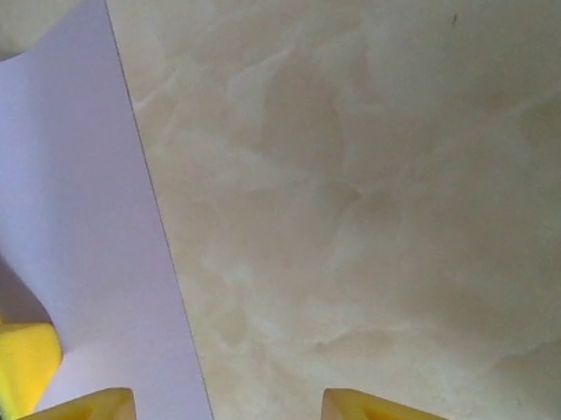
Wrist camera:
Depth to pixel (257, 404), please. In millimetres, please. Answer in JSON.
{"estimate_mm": 144}
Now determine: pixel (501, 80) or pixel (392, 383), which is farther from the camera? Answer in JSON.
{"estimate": "pixel (392, 383)"}
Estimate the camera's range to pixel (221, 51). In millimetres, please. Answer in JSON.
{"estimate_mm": 132}
